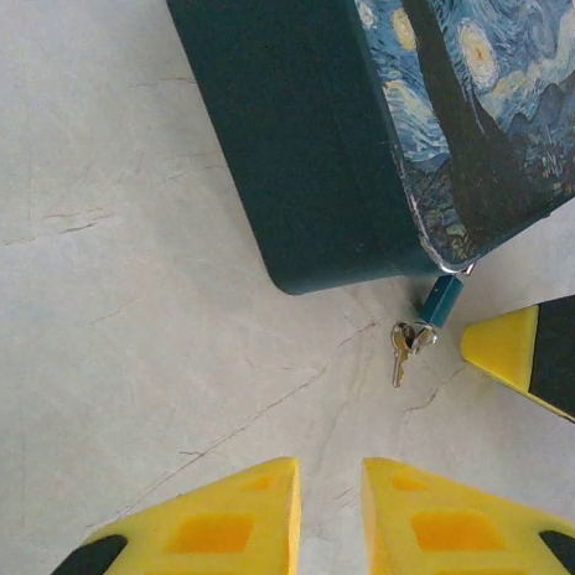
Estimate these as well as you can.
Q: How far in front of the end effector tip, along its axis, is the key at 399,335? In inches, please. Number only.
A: 5.1
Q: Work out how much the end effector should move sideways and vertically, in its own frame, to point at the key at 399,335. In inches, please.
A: 1.3 right, then 1.7 down
